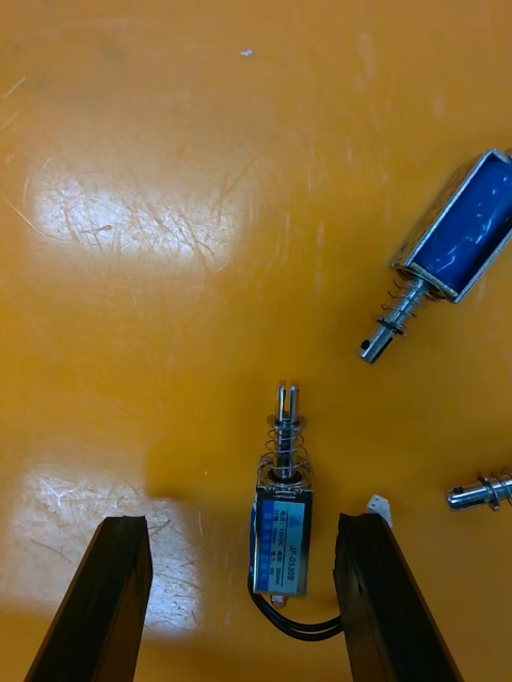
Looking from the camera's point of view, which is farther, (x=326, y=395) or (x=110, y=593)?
(x=326, y=395)

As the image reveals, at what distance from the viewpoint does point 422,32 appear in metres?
0.094

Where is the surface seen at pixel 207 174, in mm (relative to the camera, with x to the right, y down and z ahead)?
(-9, -38, 101)

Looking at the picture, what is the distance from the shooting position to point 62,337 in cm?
11.0

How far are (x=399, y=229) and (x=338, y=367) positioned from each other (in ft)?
0.121

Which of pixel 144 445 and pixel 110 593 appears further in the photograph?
pixel 144 445

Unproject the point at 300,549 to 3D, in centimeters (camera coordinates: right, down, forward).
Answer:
(1.3, 5.2, 10.0)

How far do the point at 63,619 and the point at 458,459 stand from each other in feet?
0.315

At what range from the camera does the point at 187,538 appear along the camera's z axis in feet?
0.386

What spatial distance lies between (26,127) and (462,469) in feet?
0.462

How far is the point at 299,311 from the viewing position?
0.105m

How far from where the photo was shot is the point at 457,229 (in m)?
0.088

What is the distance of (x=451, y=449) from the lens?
4.27 inches

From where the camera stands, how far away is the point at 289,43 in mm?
96

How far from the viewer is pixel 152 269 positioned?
10.6cm

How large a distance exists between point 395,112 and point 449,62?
0.052 feet

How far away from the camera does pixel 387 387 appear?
107 millimetres

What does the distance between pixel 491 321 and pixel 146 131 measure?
3.79 inches

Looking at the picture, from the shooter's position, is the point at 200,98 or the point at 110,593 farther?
the point at 200,98

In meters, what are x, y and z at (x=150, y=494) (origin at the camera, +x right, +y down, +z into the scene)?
(-0.026, 0.046, 0.116)

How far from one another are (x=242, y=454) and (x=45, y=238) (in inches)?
2.99
